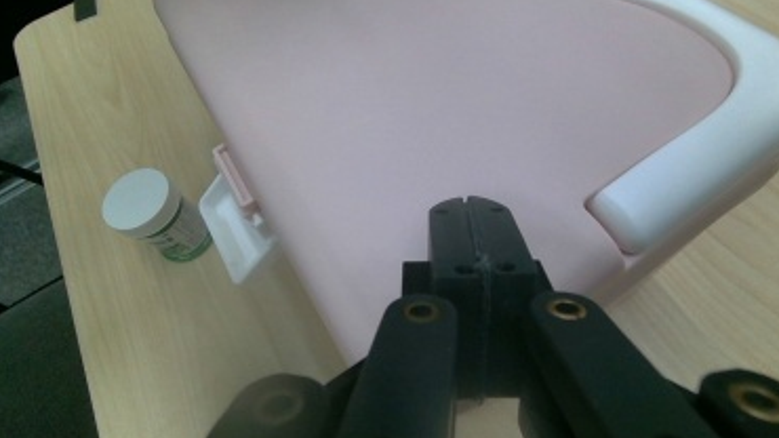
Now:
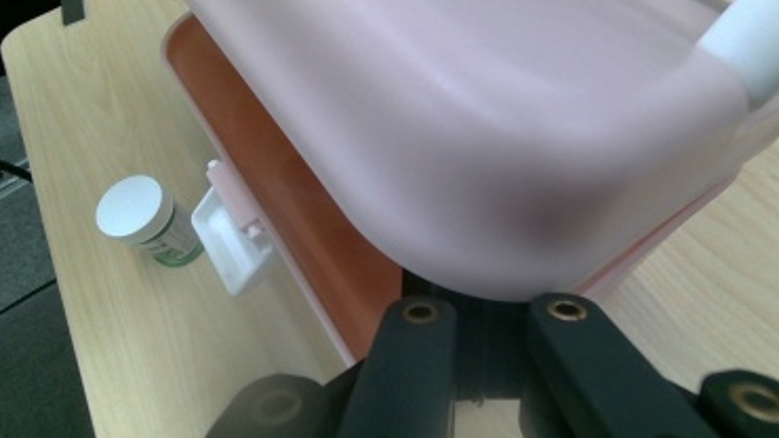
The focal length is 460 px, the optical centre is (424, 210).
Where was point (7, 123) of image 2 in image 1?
[21, 122]
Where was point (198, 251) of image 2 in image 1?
[205, 246]
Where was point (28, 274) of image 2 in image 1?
[39, 272]
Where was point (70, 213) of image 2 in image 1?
[78, 207]
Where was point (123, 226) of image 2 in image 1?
[129, 219]
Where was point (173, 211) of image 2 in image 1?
[180, 205]
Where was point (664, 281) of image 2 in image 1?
[683, 282]
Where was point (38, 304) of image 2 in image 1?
[44, 299]
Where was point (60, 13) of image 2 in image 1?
[72, 9]
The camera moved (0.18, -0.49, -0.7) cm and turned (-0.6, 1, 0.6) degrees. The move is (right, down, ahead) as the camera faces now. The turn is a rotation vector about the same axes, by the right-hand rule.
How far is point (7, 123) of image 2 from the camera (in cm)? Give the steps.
In image 1: (21, 122)
Lens distortion: small
Corrected for the turn = (21, 122) rotated by (0.6, -1, -0.6) degrees = (5, 120)
Disparity in y = 120 - 123 = -3 px, too small to triangulate
Estimated depth ≈ 132.8 cm
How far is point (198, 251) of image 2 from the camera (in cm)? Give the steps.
In image 1: (205, 246)
Lens distortion: small
Corrected for the turn = (205, 246) rotated by (0.6, -1, -0.6) degrees = (196, 244)
Disparity in y = 244 - 251 = -7 px, too small to triangulate
Estimated depth ≈ 30.6 cm
